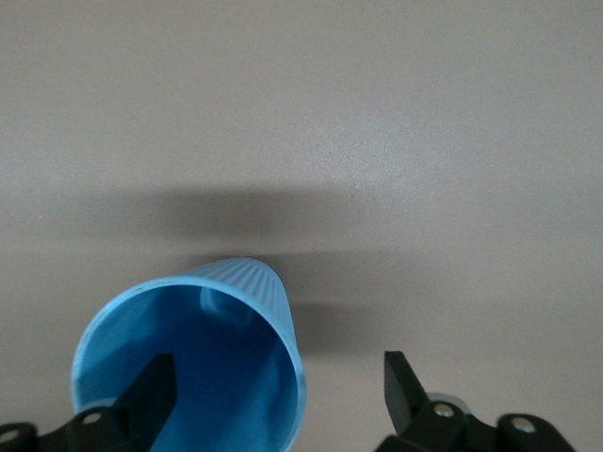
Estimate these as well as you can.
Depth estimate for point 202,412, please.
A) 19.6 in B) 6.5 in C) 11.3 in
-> B
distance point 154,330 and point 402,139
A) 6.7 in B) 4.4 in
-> A
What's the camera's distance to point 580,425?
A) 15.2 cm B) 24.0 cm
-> B
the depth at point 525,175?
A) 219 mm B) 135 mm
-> A
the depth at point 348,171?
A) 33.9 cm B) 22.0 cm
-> B
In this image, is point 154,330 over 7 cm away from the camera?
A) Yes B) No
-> A
